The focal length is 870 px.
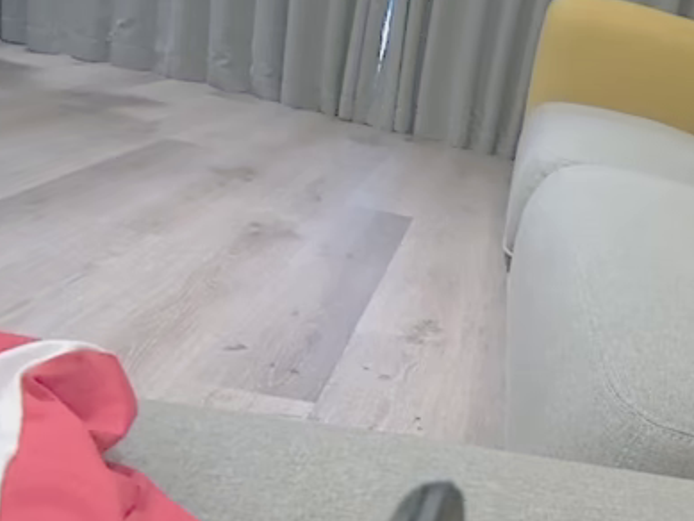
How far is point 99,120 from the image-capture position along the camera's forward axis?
2835mm

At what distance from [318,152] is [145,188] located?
0.895 m

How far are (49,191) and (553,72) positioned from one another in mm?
1478

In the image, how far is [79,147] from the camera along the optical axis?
2506 mm

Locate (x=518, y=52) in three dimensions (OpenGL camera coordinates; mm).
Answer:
(669, 815, -3586)

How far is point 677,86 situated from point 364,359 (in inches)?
67.08

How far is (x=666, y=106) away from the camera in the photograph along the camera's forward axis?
8.805 feet

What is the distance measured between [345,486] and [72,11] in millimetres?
3728

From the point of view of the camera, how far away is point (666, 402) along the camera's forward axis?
0.589 meters

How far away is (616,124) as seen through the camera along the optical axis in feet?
7.356

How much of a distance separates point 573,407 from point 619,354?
0.061 meters

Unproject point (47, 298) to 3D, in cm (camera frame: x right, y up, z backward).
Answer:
(-43.3, -6.9, -152.1)

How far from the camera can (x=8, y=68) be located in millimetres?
3374

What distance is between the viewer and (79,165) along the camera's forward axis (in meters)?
2.335

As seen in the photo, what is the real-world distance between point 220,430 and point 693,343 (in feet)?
1.358

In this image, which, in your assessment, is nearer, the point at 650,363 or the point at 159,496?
the point at 159,496

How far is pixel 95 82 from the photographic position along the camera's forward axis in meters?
3.428

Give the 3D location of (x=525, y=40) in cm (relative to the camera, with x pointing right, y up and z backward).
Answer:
(69.3, 85.9, -356.5)

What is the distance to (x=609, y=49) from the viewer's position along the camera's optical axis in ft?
8.921
